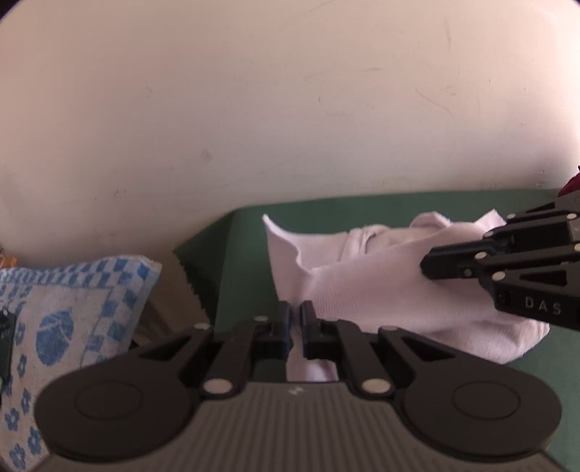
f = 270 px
What is the distance between the camera and the table at (398,210)? A rough figure will do.
=> Looks like 13 inches.
Depth to the spot at pixel (130,267), please. A rough figure will do.
=> About 11 inches from the camera.
What is the depth value of the garment at (366,275)? A rough figure will do.
=> 7 inches or so.
In terms of depth, which comes first from the camera: the spot at pixel (298,82) or the spot at pixel (261,223)?
=> The spot at pixel (298,82), it seems.
Could you tell me how far apart the table at (398,210) and the wall at (290,108) really are? A rough figure will do.
=> Close to 7 inches.
Need depth of the wall at (290,108) from the camera. A rough figure will do.
=> About 11 inches.
For this image, determine the depth of the spot at pixel (375,112). A rough figure will do.
=> 11 inches, roughly.
